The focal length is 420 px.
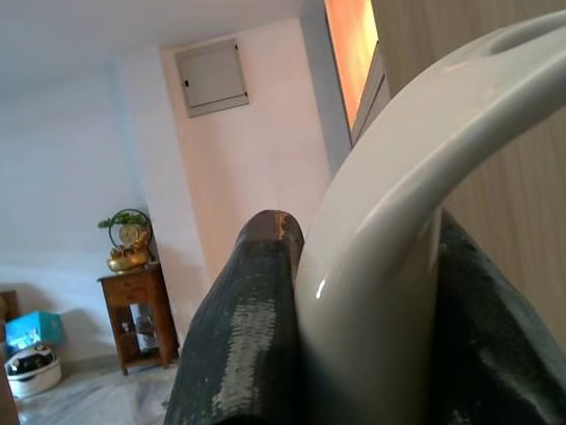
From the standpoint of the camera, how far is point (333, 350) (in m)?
0.062

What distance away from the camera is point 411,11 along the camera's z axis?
34.21 inches

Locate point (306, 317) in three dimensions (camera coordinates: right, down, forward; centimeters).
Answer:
(0.4, 1.6, 6.5)

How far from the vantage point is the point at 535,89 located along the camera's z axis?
0.079 metres

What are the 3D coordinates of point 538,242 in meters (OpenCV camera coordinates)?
(0.512, 0.060, 0.832)

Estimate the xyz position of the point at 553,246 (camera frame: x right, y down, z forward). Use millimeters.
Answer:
(540, 69, 829)

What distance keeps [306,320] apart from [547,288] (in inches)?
37.43

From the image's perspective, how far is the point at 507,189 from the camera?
2.716 ft

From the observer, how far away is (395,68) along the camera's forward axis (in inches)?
34.47

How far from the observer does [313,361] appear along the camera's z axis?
0.207 ft

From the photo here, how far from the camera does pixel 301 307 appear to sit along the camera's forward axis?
0.218 ft

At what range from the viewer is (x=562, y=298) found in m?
0.838

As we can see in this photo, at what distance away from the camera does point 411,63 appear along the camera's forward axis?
2.859 feet
